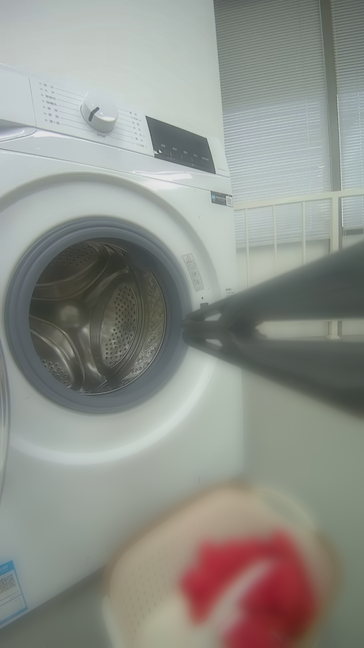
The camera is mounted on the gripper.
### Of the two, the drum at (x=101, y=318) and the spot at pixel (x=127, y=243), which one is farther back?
the drum at (x=101, y=318)

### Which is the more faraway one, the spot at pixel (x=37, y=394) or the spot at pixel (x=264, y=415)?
the spot at pixel (x=264, y=415)

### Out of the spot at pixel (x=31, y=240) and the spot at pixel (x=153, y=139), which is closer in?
the spot at pixel (x=31, y=240)

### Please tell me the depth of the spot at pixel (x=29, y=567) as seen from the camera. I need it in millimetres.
roughly 378 mm

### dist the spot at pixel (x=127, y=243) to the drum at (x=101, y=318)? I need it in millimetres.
roughly 393 mm

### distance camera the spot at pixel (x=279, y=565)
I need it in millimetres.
roughly 342 mm

